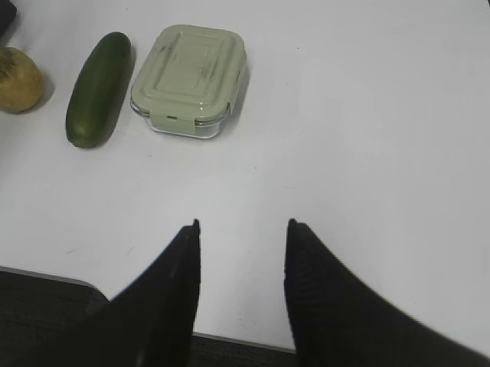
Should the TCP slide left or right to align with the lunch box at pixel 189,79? left
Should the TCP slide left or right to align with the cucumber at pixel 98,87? left
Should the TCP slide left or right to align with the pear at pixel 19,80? left
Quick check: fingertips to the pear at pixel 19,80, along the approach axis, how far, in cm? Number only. 31.3
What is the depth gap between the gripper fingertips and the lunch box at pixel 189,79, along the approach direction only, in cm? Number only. 30.2
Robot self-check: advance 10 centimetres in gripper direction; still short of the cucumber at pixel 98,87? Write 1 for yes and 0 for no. 1
